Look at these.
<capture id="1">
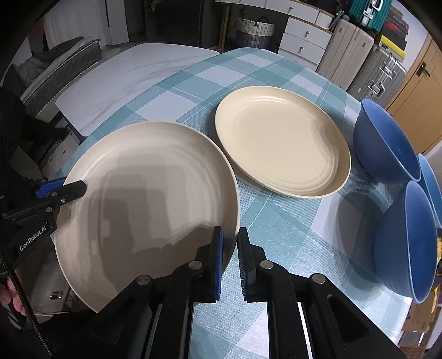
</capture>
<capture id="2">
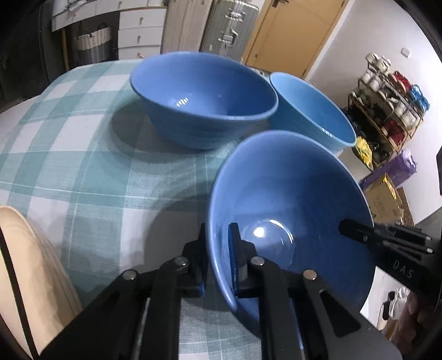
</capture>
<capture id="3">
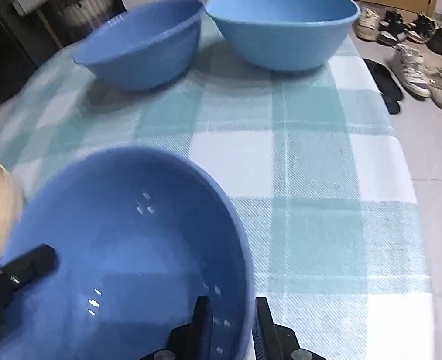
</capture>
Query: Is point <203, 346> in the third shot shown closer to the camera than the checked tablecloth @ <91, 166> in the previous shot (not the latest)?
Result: Yes.
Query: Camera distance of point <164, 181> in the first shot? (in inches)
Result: 6.4
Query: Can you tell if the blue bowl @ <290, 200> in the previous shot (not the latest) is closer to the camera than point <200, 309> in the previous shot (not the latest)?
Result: No.
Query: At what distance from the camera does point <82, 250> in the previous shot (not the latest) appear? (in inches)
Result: 4.6
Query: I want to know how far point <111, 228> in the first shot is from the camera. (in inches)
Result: 5.6
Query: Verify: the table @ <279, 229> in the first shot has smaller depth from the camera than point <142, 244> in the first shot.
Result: No.
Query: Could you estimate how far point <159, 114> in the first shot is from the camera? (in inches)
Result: 8.6
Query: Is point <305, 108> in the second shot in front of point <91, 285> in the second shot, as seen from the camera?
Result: No.
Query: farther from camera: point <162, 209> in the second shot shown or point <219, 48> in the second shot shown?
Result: point <219, 48> in the second shot shown
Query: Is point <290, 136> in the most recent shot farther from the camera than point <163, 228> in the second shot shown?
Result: Yes.
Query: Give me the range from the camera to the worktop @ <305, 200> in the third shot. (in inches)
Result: 8.1
